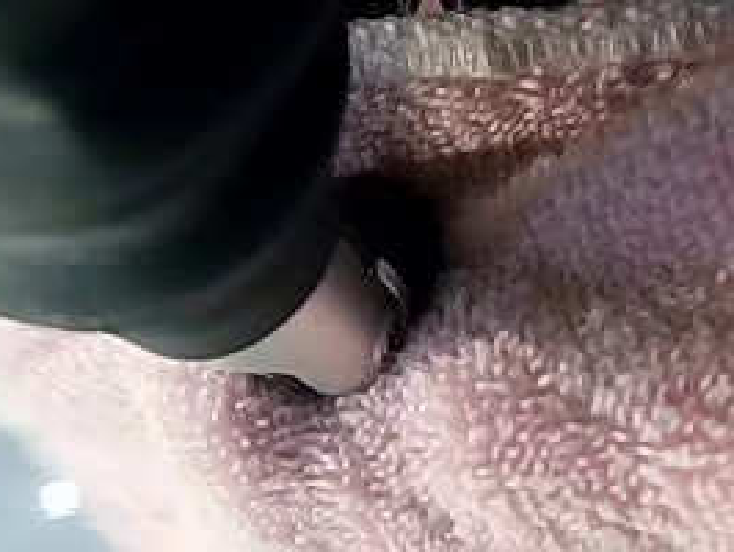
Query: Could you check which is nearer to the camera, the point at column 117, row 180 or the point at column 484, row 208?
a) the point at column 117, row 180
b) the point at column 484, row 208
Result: a) the point at column 117, row 180
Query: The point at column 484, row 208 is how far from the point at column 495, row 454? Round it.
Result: 1 inch
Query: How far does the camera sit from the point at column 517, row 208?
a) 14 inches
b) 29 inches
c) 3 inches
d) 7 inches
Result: c) 3 inches
